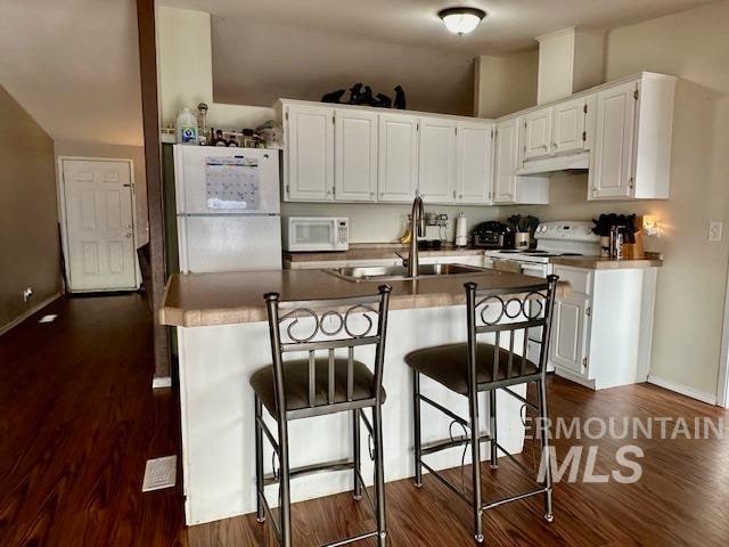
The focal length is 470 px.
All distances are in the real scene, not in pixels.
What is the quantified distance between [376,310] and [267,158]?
6.94ft

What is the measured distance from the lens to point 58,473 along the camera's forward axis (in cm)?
216

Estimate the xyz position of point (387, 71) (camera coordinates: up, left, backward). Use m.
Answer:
(2.00, -0.23, -4.70)

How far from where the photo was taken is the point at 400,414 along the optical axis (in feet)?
6.81

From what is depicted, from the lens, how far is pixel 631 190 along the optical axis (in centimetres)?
314

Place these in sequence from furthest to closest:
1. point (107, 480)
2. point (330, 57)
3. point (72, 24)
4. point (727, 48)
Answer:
point (330, 57) → point (72, 24) → point (727, 48) → point (107, 480)

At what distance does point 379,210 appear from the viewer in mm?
4453

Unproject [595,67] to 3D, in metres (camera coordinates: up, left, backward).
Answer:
(1.60, -1.79, -3.69)

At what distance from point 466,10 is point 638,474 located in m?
2.99

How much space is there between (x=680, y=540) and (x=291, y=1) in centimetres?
357

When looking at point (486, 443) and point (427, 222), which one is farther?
point (427, 222)

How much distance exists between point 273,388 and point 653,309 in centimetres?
298

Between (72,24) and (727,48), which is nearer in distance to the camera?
(727,48)

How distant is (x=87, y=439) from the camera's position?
2.49m

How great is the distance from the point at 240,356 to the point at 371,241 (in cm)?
280

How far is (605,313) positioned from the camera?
321 centimetres

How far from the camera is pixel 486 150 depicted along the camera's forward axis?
439 centimetres

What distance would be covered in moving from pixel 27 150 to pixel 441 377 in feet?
19.5

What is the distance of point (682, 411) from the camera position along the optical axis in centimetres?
290

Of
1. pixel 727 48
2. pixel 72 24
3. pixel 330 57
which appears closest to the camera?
pixel 727 48

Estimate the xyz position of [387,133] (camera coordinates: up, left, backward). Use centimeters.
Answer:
(119, -20, -404)

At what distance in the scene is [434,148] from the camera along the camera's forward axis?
421 centimetres

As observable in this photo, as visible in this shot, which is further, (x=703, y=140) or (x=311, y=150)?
(x=311, y=150)
